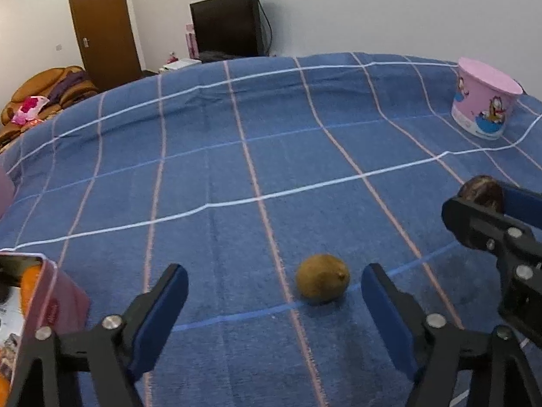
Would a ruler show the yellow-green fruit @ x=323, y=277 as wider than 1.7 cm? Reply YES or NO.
YES.
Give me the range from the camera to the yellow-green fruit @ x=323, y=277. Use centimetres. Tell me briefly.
Looks like 13.1 cm.
